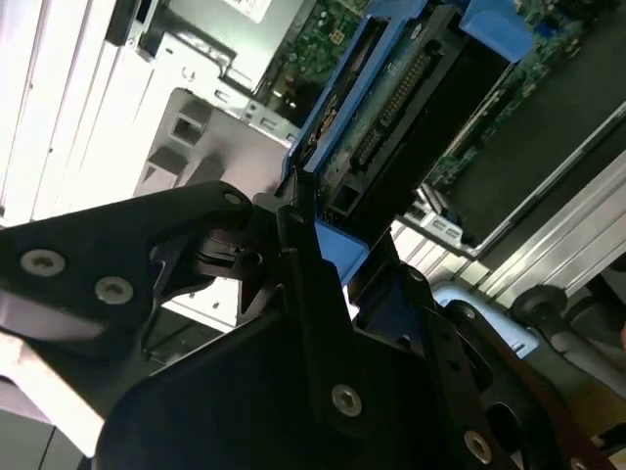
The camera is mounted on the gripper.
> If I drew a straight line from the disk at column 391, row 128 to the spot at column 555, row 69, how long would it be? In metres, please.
Around 0.393 metres, point to point.
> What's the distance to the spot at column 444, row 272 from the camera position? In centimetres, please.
I'd estimate 57.6 centimetres.
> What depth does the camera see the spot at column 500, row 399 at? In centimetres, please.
Roughly 9.4 centimetres from the viewpoint.
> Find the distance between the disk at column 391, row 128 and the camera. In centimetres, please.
Close to 11.9 centimetres.
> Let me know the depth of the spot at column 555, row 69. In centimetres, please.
I'd estimate 40.4 centimetres.
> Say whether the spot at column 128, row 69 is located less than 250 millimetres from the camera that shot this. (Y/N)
N
